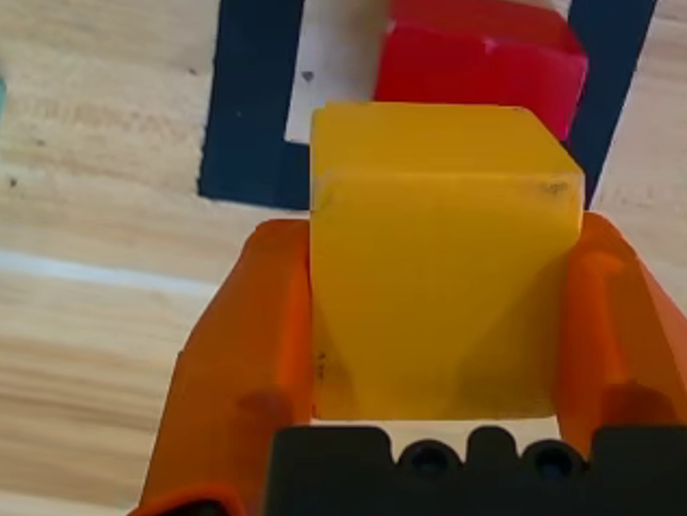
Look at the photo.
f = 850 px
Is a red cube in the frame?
Yes.
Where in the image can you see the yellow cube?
(438, 241)
